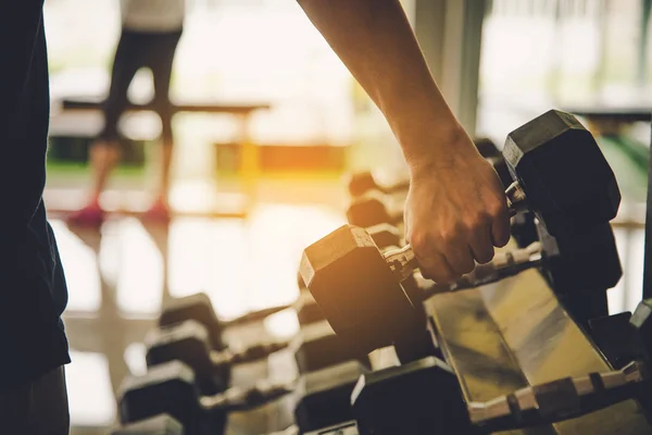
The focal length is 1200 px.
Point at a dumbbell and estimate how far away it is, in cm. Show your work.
Position in the image: (536, 187)
Edge pixels: (321, 307), (601, 152)
Size in pixels = sqrt((601 - 321)^2 + (307 - 152)^2) = 320 px
Actual size: about 30.8 cm
Distance = focal length * actual size / size in pixels = 1200 * 30.8 / 320 = 115.5 cm
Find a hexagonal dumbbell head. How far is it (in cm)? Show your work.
Position in the image: (356, 288)
Edge pixels: (322, 238), (392, 342)
Size in pixels = sqrt((392 - 322)^2 + (342 - 238)^2) = 125 px
Actual size: about 12.1 cm
Distance = focal length * actual size / size in pixels = 1200 * 12.1 / 125 = 116.2 cm
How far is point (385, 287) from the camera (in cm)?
116.8
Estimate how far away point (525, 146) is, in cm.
115.0
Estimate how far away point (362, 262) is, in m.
1.156
